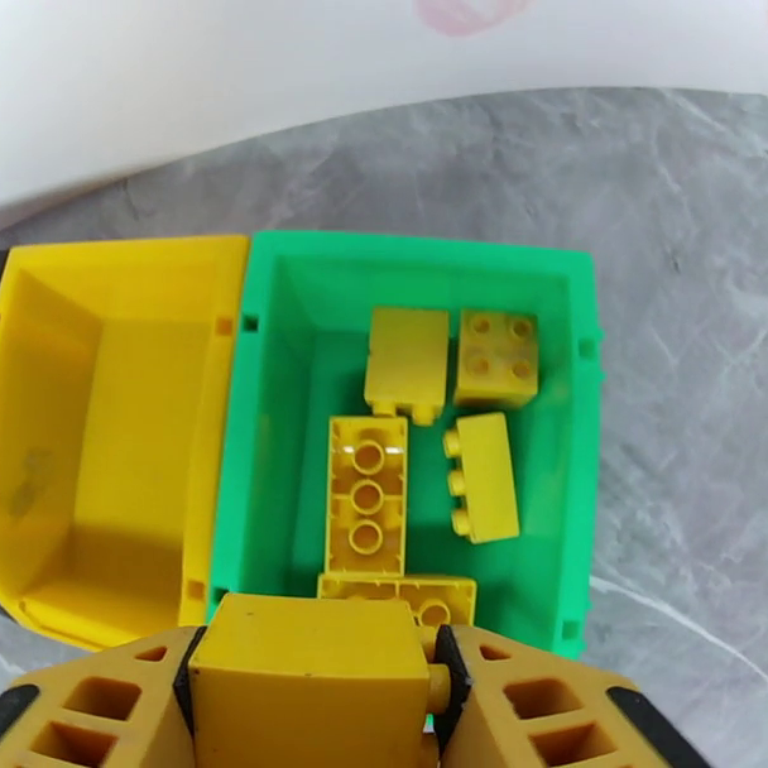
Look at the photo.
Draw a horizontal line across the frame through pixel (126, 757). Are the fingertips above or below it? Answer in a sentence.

In the frame, the fingertips are above pixel (126, 757).

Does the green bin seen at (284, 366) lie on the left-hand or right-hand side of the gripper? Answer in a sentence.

The side of the gripper that the green bin seen at (284, 366) is on is the left.

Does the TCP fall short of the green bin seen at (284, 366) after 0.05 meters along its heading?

yes

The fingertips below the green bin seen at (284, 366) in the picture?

Yes.

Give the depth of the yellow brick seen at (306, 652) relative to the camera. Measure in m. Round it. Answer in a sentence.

In this image, the depth of the yellow brick seen at (306, 652) is roughly 0.08 meters.

